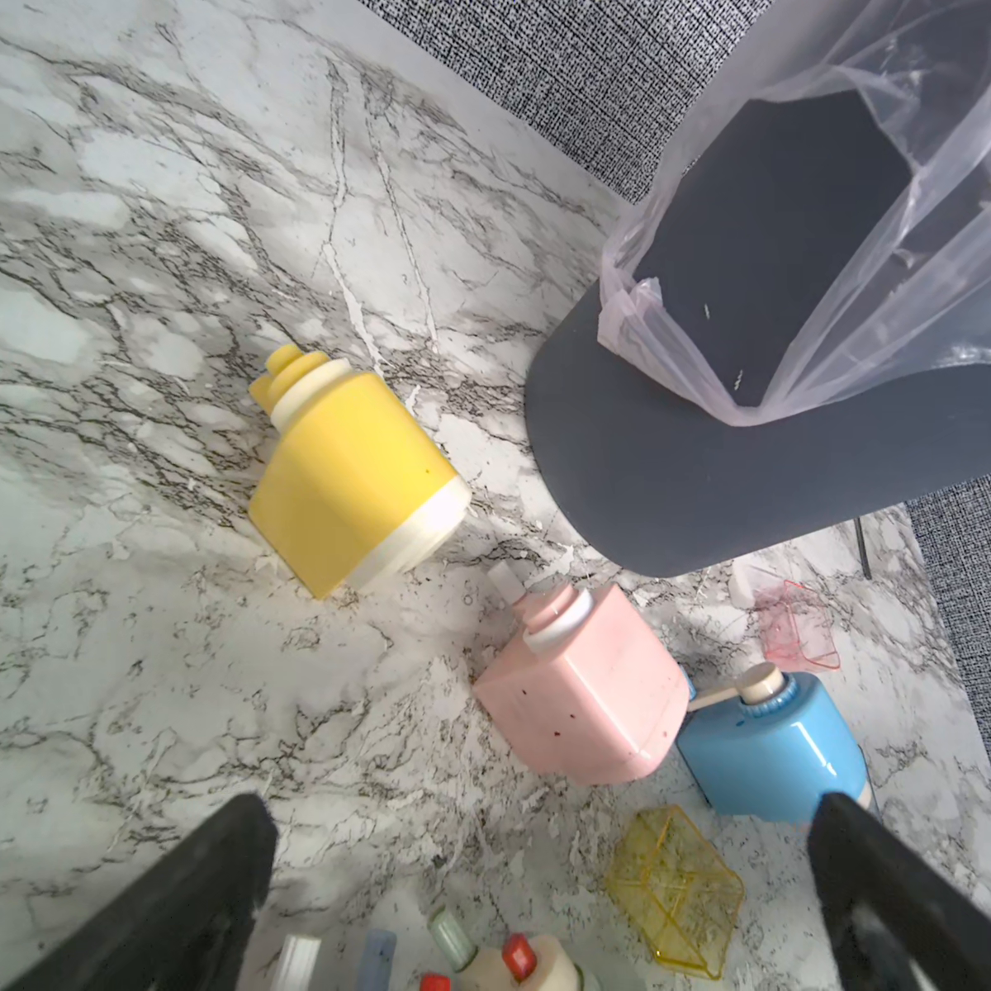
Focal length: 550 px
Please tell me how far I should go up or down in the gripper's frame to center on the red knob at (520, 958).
down by 13.0 centimeters
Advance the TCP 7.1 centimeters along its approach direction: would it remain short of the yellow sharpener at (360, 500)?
yes
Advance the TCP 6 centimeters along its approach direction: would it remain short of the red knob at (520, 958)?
no
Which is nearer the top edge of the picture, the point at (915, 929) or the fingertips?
the fingertips
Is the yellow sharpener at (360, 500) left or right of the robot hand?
left
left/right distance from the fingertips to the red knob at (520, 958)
left by 0.3 centimeters
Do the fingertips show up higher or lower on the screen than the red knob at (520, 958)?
higher
